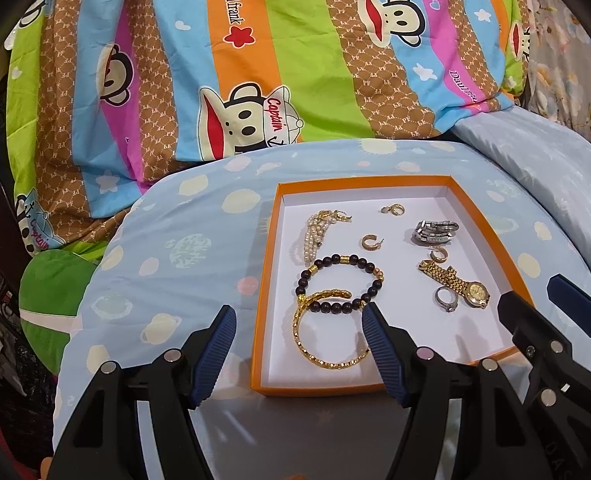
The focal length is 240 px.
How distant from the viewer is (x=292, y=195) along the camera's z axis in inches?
10.59

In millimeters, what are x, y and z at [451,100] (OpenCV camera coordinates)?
(356, -321, 393)

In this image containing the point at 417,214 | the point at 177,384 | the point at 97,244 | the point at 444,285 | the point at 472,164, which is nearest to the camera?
the point at 177,384

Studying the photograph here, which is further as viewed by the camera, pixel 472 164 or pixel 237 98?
pixel 237 98

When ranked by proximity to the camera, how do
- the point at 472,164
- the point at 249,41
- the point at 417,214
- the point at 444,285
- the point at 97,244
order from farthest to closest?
the point at 97,244 > the point at 249,41 > the point at 472,164 > the point at 417,214 > the point at 444,285

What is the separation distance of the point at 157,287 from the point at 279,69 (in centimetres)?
45.9

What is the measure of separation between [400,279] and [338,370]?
0.091 metres

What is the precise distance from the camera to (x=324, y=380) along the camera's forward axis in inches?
5.43

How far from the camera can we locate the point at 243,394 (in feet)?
0.448

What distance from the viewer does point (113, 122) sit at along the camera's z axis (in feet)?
1.351

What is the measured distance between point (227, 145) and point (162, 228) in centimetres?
24.2

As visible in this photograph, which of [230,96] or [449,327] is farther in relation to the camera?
[230,96]

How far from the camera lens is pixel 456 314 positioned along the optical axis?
0.151 metres

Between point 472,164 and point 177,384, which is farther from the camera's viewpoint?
point 472,164

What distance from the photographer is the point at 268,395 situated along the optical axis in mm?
131

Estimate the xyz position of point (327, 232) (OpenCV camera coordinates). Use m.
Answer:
(0.032, -0.008, 0.236)

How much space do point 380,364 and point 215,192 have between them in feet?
1.004

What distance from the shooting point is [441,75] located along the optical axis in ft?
1.355

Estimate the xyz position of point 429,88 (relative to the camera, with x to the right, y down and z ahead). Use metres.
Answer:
(0.313, -0.356, 0.413)

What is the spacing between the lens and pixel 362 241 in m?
0.217

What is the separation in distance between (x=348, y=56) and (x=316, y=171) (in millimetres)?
332

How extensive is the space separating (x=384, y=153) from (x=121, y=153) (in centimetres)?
57.8

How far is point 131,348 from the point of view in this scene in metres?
0.165
